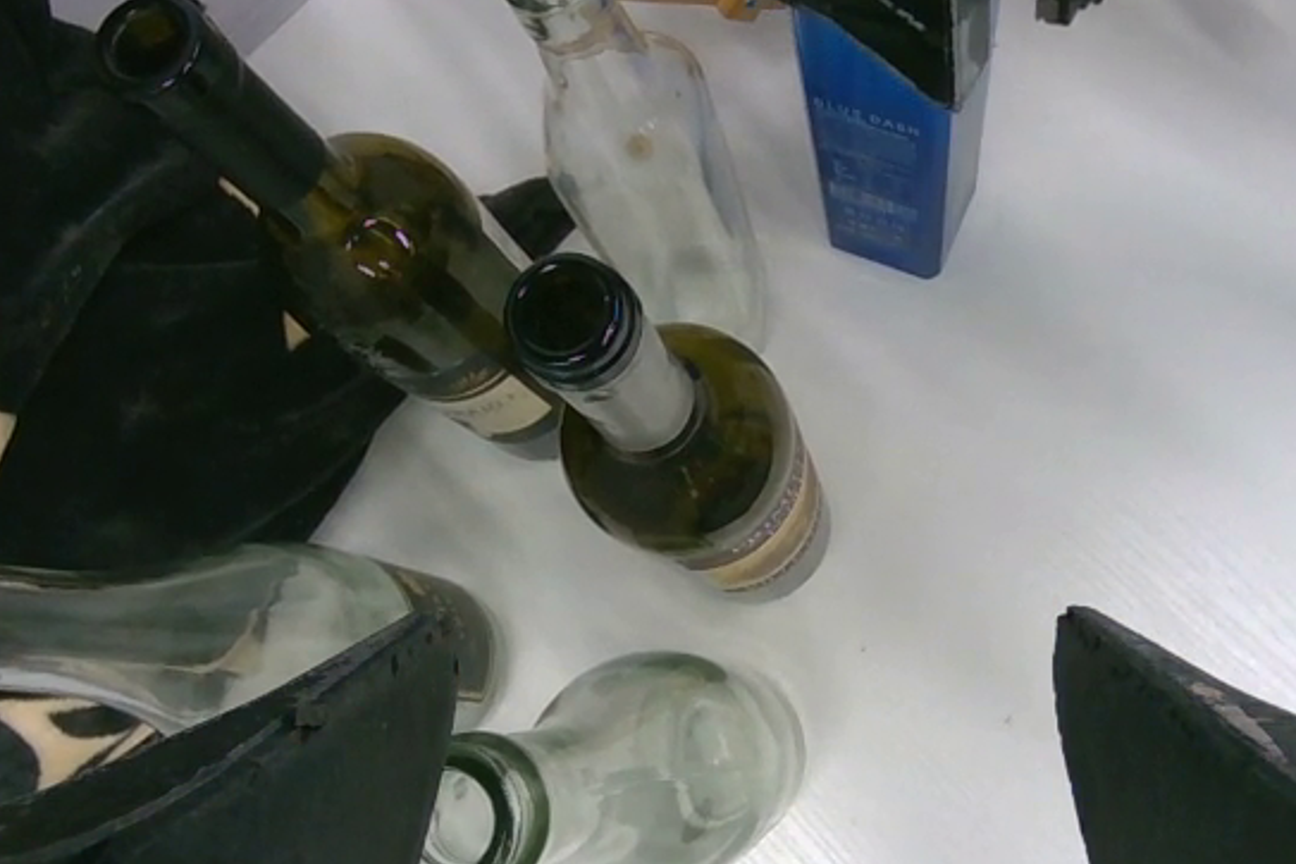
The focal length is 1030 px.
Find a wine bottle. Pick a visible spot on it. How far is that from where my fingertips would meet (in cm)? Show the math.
Where the fingertips would meet: at (750, 629), depth ≈ 14.9 cm
Wine bottle: at (638, 151), depth ≈ 33.3 cm
Forward = object depth − fingertip depth = 33.3 − 14.9 = 18.4 cm
Right of the fingertips ≈ -3.8 cm
Down from the fingertips ≈ -13.1 cm
Straight-line distance = √(forward² + right² + down²) = √(18.4² + (-3.8)² + (-13.1)²) = 22.9 cm
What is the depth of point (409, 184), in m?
0.332
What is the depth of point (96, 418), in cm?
37.8
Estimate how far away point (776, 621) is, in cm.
48.8
